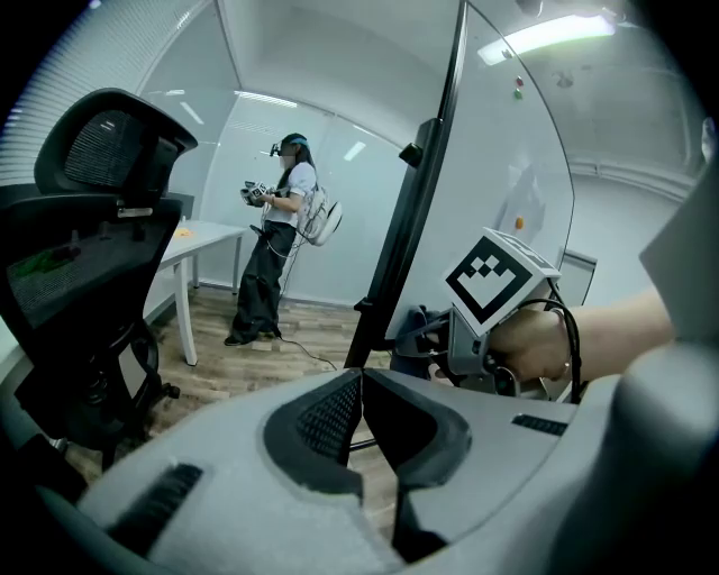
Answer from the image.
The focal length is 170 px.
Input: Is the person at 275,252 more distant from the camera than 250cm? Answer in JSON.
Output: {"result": false}
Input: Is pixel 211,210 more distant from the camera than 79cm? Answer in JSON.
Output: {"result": true}
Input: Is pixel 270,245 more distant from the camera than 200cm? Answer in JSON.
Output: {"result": false}
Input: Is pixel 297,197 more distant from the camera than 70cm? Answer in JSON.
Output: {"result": true}
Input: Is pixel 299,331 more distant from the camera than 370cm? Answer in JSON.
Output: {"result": false}
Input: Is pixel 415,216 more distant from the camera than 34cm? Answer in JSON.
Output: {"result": false}
